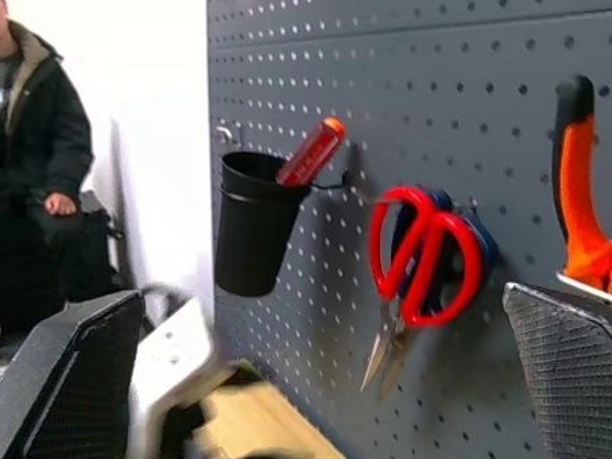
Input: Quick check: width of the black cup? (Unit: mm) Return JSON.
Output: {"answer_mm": 62}
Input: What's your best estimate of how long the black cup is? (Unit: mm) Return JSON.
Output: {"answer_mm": 129}
